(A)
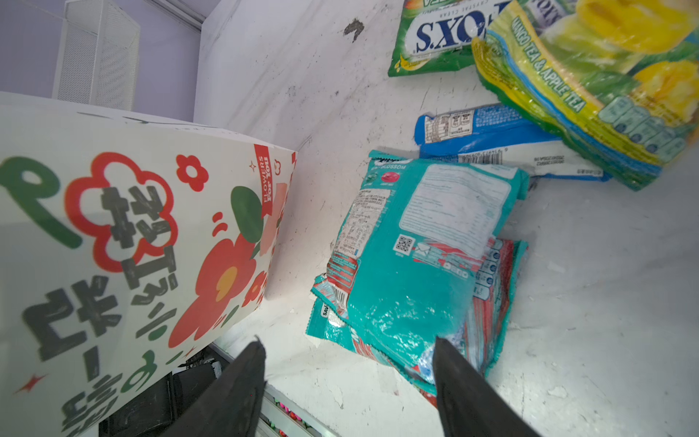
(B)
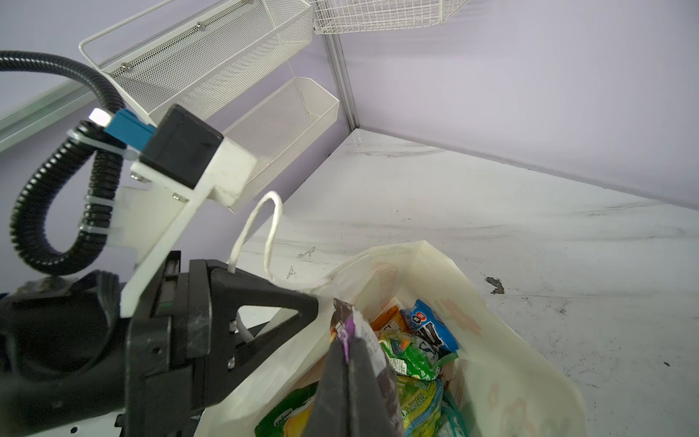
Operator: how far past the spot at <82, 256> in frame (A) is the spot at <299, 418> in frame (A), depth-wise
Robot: 16.6 centimeters
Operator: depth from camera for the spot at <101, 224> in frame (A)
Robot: 14.1 centimeters
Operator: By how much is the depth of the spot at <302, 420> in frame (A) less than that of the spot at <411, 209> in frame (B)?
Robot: 25.2 centimeters
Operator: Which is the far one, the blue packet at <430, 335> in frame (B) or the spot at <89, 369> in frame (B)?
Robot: The blue packet at <430, 335> in frame (B)
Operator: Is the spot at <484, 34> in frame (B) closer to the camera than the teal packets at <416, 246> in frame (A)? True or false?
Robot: False
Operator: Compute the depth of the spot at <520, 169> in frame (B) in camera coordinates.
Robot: 53.6 centimeters
